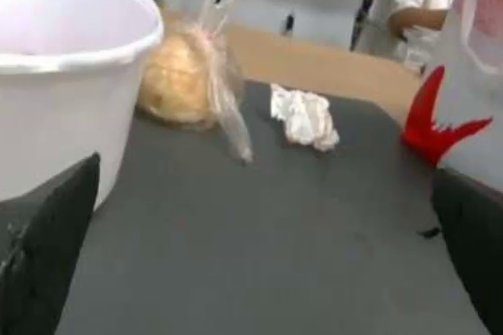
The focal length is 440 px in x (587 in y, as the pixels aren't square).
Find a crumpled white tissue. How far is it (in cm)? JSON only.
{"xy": [305, 116], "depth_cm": 44.0}
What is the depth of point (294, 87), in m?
0.589
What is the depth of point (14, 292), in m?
0.084
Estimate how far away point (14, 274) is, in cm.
8.4
